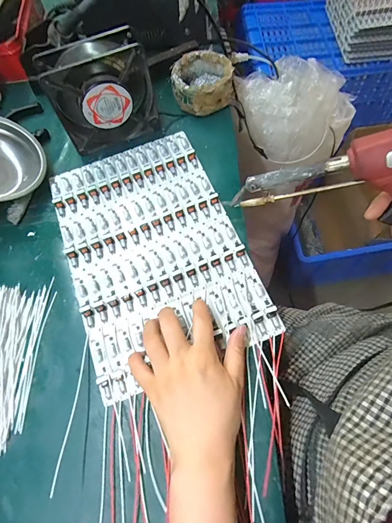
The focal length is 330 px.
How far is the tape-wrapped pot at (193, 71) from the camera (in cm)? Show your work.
Edge pixels: (203, 50), (203, 116)
Actual size ≈ 9.4 cm
Size in pixels = 116 - 50 = 66 px
Distance from the camera = focal length × actual size / size in pixels = 330 × 9.4 / 66 = 47.0 cm
